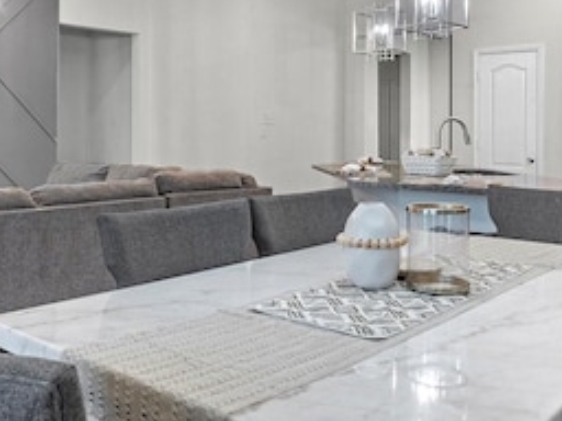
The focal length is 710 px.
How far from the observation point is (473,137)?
274 inches

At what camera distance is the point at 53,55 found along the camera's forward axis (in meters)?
6.52

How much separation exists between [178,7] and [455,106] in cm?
301

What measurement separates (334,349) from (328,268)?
27.2 inches

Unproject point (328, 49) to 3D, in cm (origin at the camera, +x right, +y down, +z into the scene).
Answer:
(51, -183, 795)

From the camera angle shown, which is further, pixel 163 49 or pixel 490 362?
pixel 163 49

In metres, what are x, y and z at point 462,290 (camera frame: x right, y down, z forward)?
(0.40, 0.17, 1.70)

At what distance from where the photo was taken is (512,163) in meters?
6.64

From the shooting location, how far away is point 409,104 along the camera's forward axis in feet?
27.5

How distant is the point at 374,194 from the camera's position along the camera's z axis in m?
4.05

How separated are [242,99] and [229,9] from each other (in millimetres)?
916

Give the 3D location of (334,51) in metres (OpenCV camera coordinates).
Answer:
(0.59, -1.83, 8.05)

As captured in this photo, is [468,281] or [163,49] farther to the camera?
[163,49]

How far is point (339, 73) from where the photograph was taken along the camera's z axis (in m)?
8.06

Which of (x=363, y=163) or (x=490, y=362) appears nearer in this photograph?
(x=490, y=362)

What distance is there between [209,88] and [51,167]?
5.76 feet

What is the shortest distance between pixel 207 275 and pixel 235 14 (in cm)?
539

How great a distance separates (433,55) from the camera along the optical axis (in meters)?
7.98

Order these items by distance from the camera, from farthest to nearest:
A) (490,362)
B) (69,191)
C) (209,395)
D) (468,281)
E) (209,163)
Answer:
(209,163)
(69,191)
(468,281)
(490,362)
(209,395)

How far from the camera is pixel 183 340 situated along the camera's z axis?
51.5 inches

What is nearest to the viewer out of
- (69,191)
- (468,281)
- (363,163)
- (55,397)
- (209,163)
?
(55,397)

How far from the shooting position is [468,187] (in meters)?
3.73

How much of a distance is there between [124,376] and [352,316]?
54cm
